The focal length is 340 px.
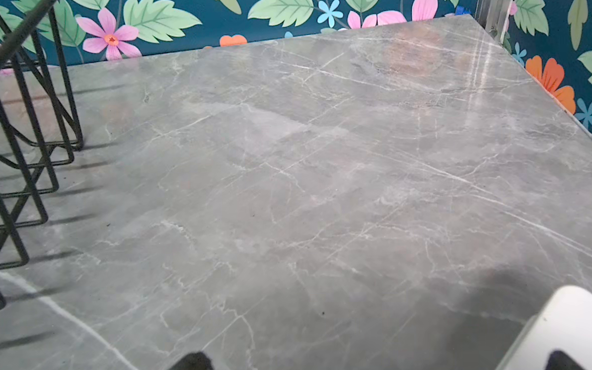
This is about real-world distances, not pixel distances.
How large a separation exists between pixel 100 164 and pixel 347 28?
1.019 feet

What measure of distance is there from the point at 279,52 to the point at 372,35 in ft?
0.359

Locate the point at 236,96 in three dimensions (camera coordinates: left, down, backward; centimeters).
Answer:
(5.2, -8.0, -34.3)

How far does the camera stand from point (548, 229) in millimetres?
191

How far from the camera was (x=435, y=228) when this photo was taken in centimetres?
20.8

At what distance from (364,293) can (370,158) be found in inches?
4.14

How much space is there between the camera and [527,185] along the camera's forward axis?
21.5cm

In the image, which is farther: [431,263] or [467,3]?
[467,3]

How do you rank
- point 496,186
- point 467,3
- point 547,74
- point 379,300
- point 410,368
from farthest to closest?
point 467,3
point 547,74
point 496,186
point 379,300
point 410,368

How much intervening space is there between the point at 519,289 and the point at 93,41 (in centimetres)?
49.5

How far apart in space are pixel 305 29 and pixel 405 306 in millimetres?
363

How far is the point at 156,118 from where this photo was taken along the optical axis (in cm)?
33.7

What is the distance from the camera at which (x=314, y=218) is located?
9.18 inches

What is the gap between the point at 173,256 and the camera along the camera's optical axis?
23.6cm

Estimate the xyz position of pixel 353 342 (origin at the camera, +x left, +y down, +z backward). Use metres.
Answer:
(-0.031, 0.077, -0.178)

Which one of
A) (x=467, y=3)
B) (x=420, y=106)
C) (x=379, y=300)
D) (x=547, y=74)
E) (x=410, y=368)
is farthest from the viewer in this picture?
(x=467, y=3)

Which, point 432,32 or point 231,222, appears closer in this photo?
point 231,222

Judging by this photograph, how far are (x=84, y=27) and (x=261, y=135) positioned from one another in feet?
0.909

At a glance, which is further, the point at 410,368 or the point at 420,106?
the point at 420,106

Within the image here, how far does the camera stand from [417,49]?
0.354 metres

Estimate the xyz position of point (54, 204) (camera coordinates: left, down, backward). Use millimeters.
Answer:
(165, 12, -285)

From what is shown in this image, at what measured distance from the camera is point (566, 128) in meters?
0.241

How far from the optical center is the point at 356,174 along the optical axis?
25.1 cm
